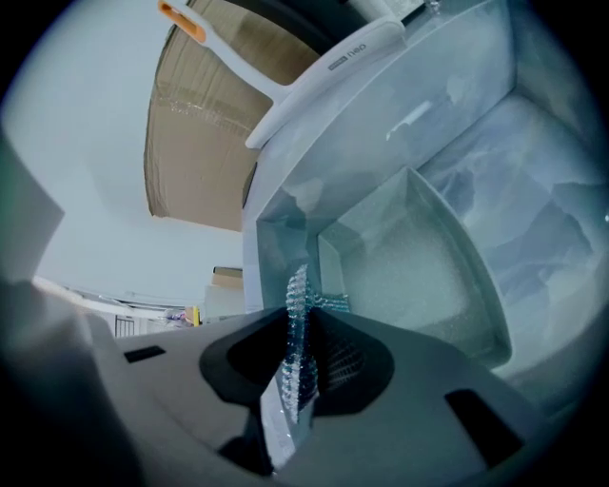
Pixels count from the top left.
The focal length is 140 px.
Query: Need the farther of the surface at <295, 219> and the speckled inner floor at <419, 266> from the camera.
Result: surface at <295, 219>
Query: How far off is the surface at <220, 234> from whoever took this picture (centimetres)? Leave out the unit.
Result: 43.3
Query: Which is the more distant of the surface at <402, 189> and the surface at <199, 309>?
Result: surface at <199, 309>
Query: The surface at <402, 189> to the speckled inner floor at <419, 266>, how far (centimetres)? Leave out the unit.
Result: 9.2
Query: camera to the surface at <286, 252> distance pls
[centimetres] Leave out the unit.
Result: 17.3
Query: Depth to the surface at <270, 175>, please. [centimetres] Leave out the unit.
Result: 15.9
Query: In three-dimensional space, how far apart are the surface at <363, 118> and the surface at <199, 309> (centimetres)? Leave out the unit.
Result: 208.5
